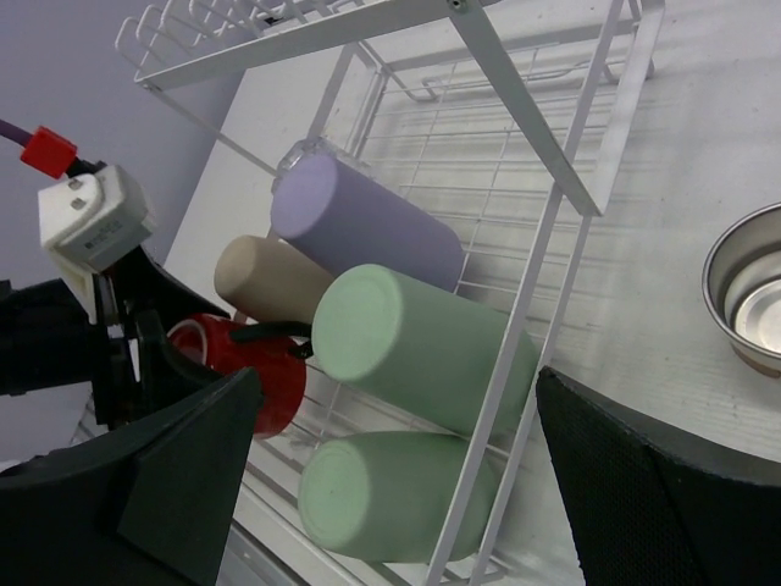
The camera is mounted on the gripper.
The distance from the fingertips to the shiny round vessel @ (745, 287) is 235 mm.
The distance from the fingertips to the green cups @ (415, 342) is 79 mm.
